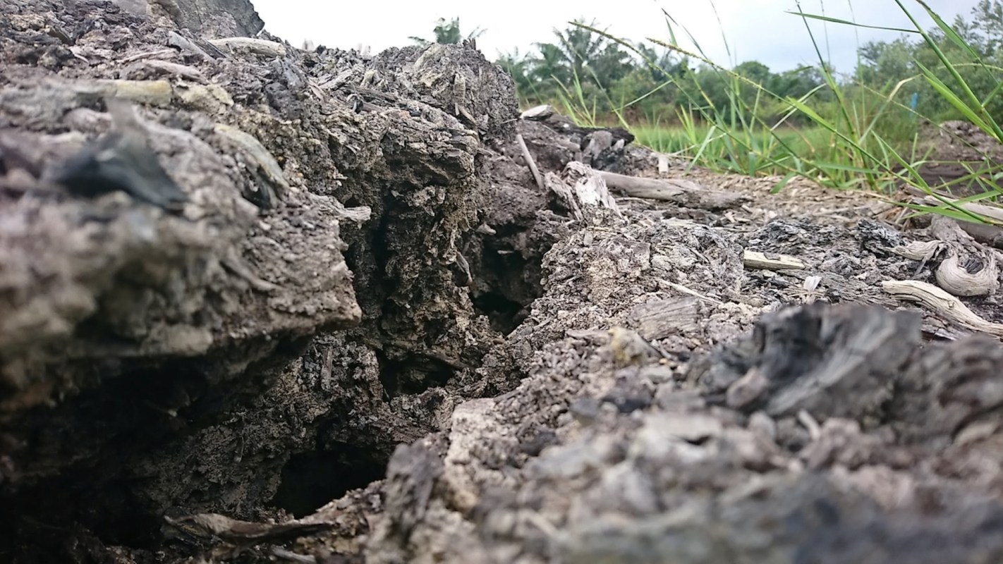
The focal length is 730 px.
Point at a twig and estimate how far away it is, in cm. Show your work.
Location: (530, 161)
Edge pixels: (517, 132), (544, 190)
Apparent size = √((544 − 517)² + (190 − 132)²) = 64 px
Real size ≈ 4.8 cm
Depth = focal length × real size ÷ apparent size = 730 × 4.8 ÷ 64 = 54.8 cm
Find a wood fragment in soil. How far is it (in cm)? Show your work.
Location: (674, 190)
Edge pixels: (598, 173), (746, 200)
Apparent size = √((746 − 598)² + (200 − 173)²) = 150 px
Real size ≈ 11.9 cm
Depth = focal length × real size ÷ apparent size = 730 × 11.9 ÷ 150 = 57.9 cm
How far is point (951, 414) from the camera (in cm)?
22.9
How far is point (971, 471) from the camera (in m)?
0.214
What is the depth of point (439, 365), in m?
0.434
